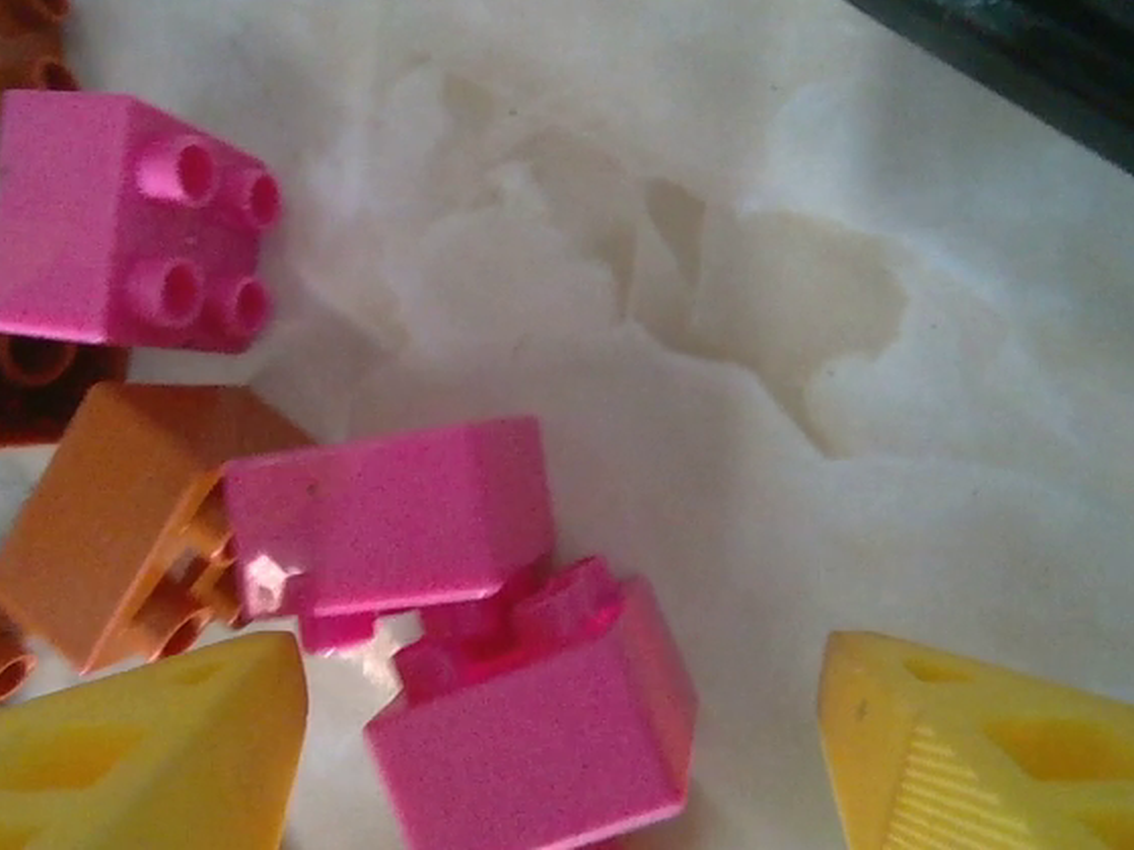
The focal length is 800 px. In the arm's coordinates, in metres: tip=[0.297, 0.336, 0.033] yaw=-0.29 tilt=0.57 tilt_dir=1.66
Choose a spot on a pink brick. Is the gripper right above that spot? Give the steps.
Pink brick: pixel (528, 729)
Going straight down, the gripper lands at: (563, 673)
Offset right in the image ≈ -0.001 m
Offset up in the image ≈ -0.003 m
Image right, in the arm's axes = (cos(yaw), sin(yaw)) = (cos(-0.29), sin(-0.29)) = (0.958, -0.286)
Image up, in the arm's axes = (-sin(yaw), cos(yaw)) = (0.286, 0.958)
Move = offset right × image right + offset up × image up = -0.001 × (0.958, -0.286) + (-0.003) × (0.286, 0.958) = (-0.002, -0.003) m
New position = tip + move = (0.297, 0.336) + (-0.002, -0.003) = (0.295, 0.333) m
Length of the move = √((-0.002)² + (-0.003)²) = 0.004 m
Lined up (within 0.02 m)? 0.004 < 0.02, so yes
